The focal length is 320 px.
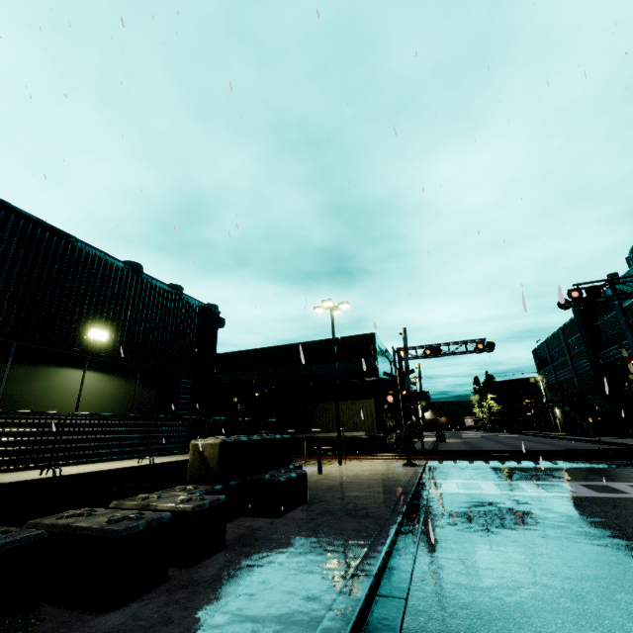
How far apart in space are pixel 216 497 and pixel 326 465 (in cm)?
1545

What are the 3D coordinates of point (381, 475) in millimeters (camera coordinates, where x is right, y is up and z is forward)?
(2845, -6971, 13898)

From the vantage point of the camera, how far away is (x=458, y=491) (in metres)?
11.3

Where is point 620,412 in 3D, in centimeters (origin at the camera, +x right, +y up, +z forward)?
(3354, -1064, 3491)

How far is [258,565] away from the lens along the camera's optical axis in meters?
4.95

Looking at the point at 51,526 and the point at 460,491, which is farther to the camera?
the point at 460,491

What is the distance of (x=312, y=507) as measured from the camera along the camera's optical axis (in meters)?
8.49

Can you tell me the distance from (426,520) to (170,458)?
669 centimetres

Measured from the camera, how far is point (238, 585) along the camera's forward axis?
4.33 m

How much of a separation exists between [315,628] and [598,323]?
46.7 metres

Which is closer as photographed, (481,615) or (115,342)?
(481,615)

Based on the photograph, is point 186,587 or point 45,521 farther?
point 45,521

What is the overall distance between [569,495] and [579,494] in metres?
0.40

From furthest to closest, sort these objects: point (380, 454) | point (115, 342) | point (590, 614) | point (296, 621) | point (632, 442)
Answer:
1. point (632, 442)
2. point (380, 454)
3. point (115, 342)
4. point (590, 614)
5. point (296, 621)

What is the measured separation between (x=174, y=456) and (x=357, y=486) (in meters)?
6.44

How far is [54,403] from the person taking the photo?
273 inches

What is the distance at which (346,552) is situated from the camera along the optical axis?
210 inches

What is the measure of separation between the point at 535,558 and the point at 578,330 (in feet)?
156

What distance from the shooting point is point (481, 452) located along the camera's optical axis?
2183cm

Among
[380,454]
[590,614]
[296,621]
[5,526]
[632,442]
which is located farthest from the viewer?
[632,442]

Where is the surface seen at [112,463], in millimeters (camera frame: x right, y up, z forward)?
(-4714, -3390, 7305)

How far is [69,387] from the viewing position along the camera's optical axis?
23.9 feet

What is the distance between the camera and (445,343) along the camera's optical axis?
1085 inches
